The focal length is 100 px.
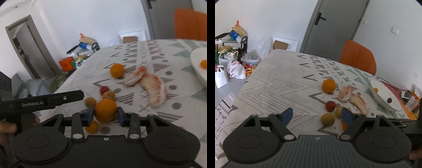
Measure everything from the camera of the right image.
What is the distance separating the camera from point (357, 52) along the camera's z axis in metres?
0.825

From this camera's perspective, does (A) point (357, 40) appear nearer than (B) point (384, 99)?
No

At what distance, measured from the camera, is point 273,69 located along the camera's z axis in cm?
26.6

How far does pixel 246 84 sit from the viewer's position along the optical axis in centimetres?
18.3

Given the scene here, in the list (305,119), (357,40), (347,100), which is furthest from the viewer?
(357,40)

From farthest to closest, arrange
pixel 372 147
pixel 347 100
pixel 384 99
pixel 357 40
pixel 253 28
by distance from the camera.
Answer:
pixel 357 40 > pixel 253 28 > pixel 384 99 > pixel 347 100 > pixel 372 147

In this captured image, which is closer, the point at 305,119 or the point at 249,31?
the point at 305,119

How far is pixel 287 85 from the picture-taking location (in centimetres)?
23.3

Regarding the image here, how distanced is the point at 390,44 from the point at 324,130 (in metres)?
1.330

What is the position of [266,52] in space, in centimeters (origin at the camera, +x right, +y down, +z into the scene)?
(-76.9, -50.6, 124.2)

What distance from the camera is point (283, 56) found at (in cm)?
36.8

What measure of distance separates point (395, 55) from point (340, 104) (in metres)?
1.135

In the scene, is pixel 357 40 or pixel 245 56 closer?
pixel 245 56

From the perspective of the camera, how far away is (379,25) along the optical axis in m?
1.023

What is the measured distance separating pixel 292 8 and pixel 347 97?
158.3 centimetres

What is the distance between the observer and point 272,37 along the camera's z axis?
1319 mm

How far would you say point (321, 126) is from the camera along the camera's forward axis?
176mm

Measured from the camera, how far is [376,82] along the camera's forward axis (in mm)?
420

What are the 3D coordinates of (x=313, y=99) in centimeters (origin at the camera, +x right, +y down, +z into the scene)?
(-1.1, 3.0, 22.7)

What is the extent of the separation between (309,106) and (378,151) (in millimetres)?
174

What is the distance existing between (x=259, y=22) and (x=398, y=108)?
1.901 metres

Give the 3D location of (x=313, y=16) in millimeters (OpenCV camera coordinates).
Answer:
(-68, -1132, 1258)

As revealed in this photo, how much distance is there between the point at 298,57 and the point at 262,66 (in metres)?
0.180
